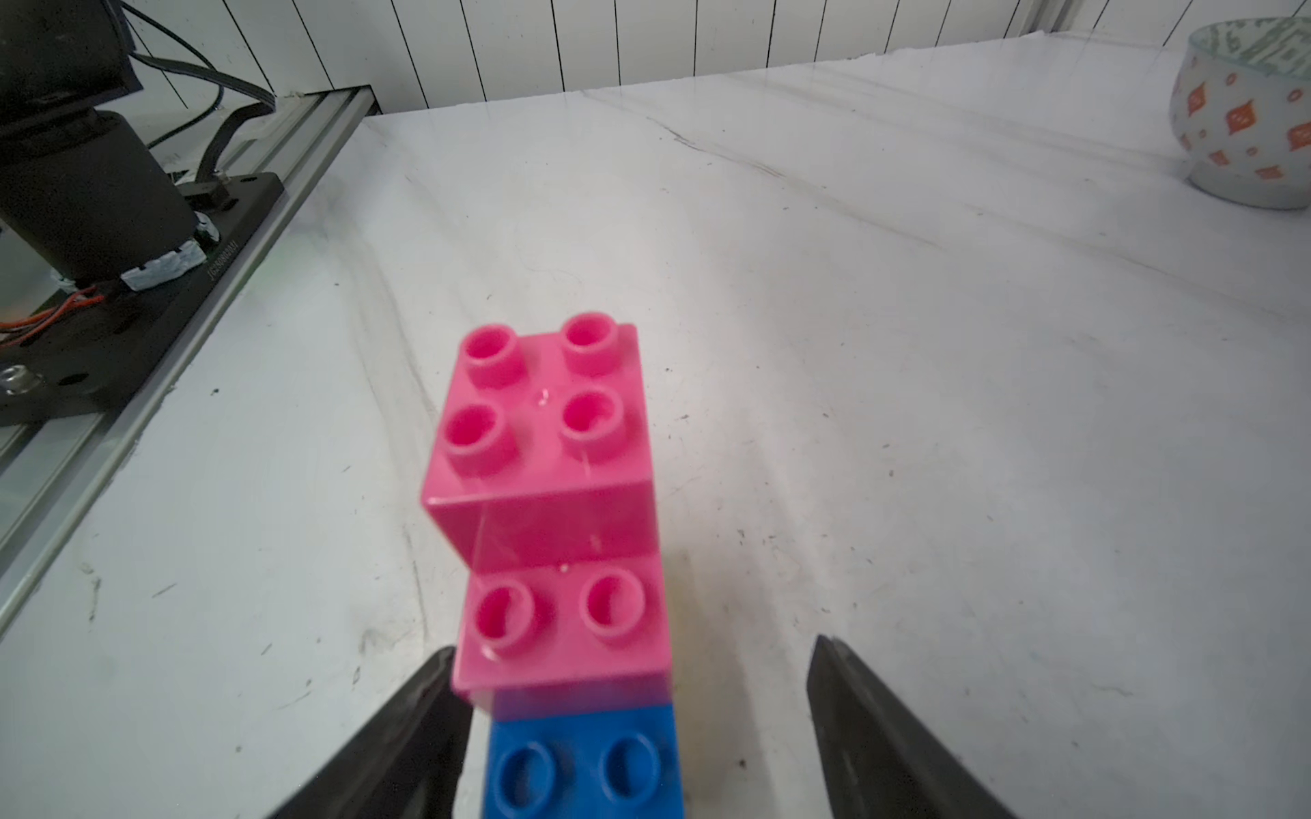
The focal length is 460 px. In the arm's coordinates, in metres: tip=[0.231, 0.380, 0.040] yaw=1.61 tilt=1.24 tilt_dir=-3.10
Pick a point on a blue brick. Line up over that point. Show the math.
Blue brick: at (589, 763)
Spot straight below the gripper: (639, 671)
Error right in the picture ≈ -0.008 m
Error up in the picture ≈ -0.018 m
Picture right, in the arm's axes = (cos(yaw), sin(yaw)) = (cos(1.61), sin(1.61)) = (-0.039, 0.999)
Picture up, in the arm's axes = (-sin(yaw), cos(yaw)) = (-0.999, -0.039)
Move = error right * picture right + error up * picture up = -0.008 * (-0.039, 0.999) + (-0.018) * (-0.999, -0.039) = (0.018, -0.007) m
Target = tip + move = (0.231, 0.380) + (0.018, -0.007) = (0.249, 0.373) m
Distance to move = sqrt(0.018^2 + (-0.007)^2) = 0.019 m
Lined up before the move (within 0.02 m)? 0.019 < 0.02, so yes
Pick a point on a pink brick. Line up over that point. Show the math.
Pink brick: at (534, 439)
Spot straight below the gripper: (639, 671)
Error right in the picture ≈ -0.015 m
Error up in the picture ≈ 0.015 m
Picture right, in the arm's axes = (cos(yaw), sin(yaw)) = (cos(1.61), sin(1.61)) = (-0.039, 0.999)
Picture up, in the arm's axes = (-sin(yaw), cos(yaw)) = (-0.999, -0.039)
Move = error right * picture right + error up * picture up = -0.015 * (-0.039, 0.999) + 0.015 * (-0.999, -0.039) = (-0.014, -0.016) m
Target = tip + move = (0.231, 0.380) + (-0.014, -0.016) = (0.217, 0.364) m
Distance to move = sqrt((-0.014)^2 + (-0.016)^2) = 0.021 m
Lined up before the move (within 0.02 m)? 0.021 >= 0.02, so no
